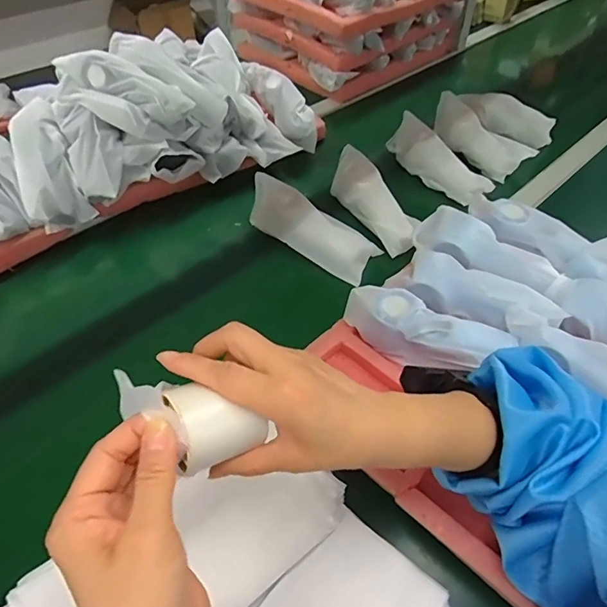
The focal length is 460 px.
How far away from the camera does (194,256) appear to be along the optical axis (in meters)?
0.815

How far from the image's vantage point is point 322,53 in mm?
912

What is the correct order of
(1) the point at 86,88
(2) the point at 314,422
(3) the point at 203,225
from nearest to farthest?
(2) the point at 314,422
(1) the point at 86,88
(3) the point at 203,225

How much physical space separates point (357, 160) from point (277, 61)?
46.1 cm

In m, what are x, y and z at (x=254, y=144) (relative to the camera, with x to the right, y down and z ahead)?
(-0.079, -0.259, 0.744)

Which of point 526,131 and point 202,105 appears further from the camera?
point 526,131

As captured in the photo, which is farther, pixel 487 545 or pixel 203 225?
pixel 203 225

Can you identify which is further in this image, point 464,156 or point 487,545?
point 464,156

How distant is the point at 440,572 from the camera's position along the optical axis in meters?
0.401

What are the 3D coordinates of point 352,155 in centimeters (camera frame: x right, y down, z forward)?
(7.7, -22.9, 70.5)

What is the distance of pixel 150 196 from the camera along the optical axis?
71.9 cm

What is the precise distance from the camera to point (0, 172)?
0.628 m

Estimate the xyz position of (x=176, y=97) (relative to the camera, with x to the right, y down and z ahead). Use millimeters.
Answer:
(-174, -285, 638)

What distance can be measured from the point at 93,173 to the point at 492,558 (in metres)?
0.638

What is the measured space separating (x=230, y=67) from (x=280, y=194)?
272 mm

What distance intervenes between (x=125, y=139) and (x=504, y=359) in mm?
597

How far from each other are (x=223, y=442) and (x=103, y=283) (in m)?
0.563

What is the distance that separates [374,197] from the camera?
667 millimetres

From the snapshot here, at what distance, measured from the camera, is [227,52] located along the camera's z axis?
2.787 feet

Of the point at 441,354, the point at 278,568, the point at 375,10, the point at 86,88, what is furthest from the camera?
the point at 375,10

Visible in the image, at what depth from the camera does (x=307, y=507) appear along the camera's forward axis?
1.282ft

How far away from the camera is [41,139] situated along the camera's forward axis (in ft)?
2.095

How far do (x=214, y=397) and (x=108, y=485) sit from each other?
0.072 metres
